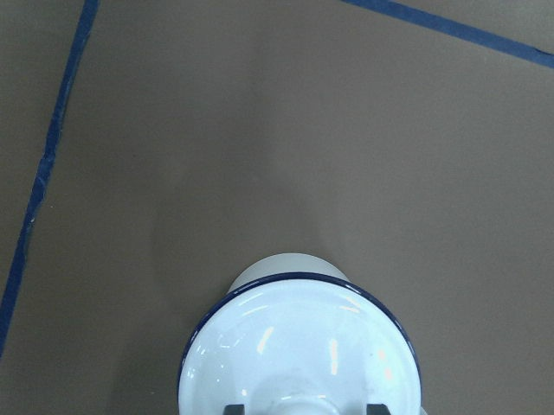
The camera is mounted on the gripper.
Operator: Along the viewing direction, how far away is the point at [410, 305]?
A: 18.8 centimetres B: 27.7 centimetres
Robot: B
Operator: I'd like the distance from the camera to the point at [486, 111].
A: 8.2 centimetres B: 27.0 centimetres C: 4.5 centimetres D: 14.9 centimetres
Robot: B
Operator: From where this photo was taken, how far away is the point at [156, 369]?
A: 27.9 centimetres B: 12.9 centimetres C: 5.9 centimetres
Robot: A
Operator: Find the distance between the point at [215, 271] and the camera.
A: 9.0 centimetres B: 48.6 centimetres C: 27.7 centimetres D: 15.8 centimetres
Robot: C
Operator: Tell me if the point at [325, 217] is nearer to the camera than 20 centimetres.
A: Yes B: No
Robot: B
Operator: I need to know: is the point at [541, 34] over 10 centimetres from the camera?
A: Yes B: No
Robot: A
Operator: How far is the point at [119, 249] from where the picture was taken?
A: 56.6 centimetres B: 27.6 centimetres C: 116.0 centimetres
Robot: B
Operator: How far is it from the point at [410, 305] over to the point at [156, 369]?
A: 28.7 centimetres B: 45.2 centimetres C: 18.2 centimetres
Robot: C
